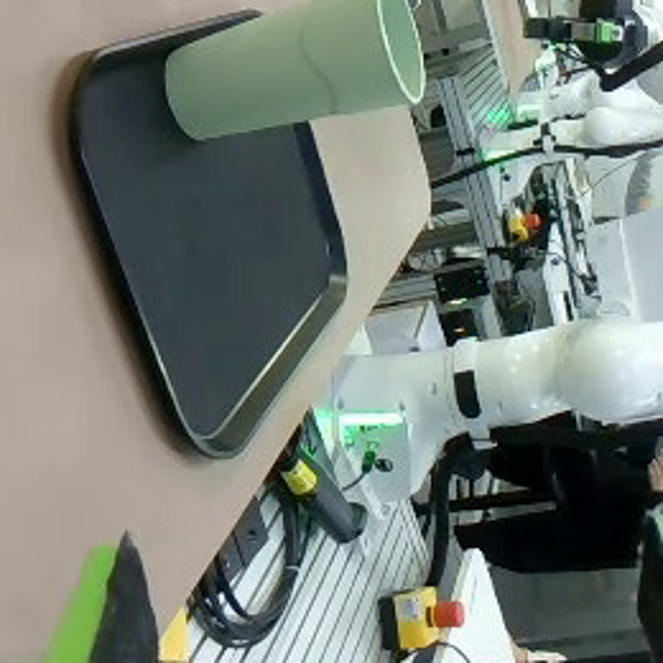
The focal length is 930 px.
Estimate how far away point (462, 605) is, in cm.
115.8
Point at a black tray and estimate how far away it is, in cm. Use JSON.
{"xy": [220, 238], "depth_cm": 63.3}
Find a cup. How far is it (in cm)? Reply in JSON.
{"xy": [330, 54], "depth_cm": 55.3}
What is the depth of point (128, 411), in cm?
49.5
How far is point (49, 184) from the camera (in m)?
0.466
